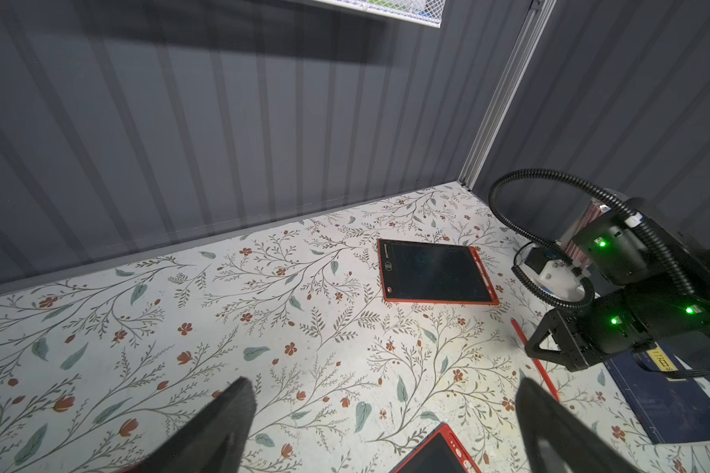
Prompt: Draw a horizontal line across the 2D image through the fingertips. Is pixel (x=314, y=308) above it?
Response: Yes.

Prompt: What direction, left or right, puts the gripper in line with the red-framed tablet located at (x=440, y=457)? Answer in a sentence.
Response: To reach the red-framed tablet located at (x=440, y=457), the hand has to go right.

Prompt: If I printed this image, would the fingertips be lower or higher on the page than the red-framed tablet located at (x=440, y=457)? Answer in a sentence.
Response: The fingertips are higher in the image.

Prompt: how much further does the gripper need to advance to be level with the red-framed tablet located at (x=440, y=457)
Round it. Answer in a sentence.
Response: The approach-axis offset between the TCP and the red-framed tablet located at (x=440, y=457) is 0.11 meters.

